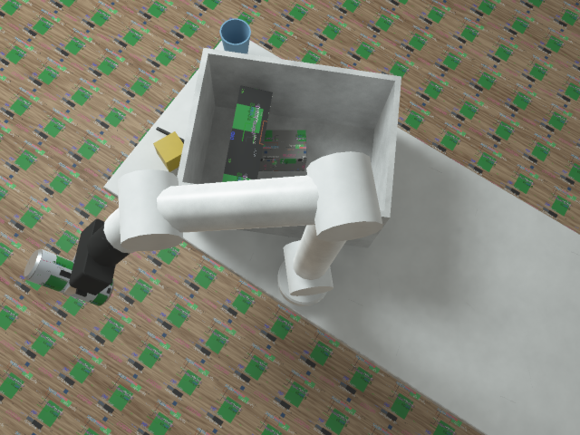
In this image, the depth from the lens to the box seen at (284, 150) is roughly 1.28 metres.
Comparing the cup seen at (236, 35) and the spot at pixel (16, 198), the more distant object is the spot at pixel (16, 198).
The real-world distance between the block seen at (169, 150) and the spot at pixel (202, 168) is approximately 0.08 metres.
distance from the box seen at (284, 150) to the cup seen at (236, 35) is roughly 0.32 metres
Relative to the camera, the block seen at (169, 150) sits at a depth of 1.28 metres.
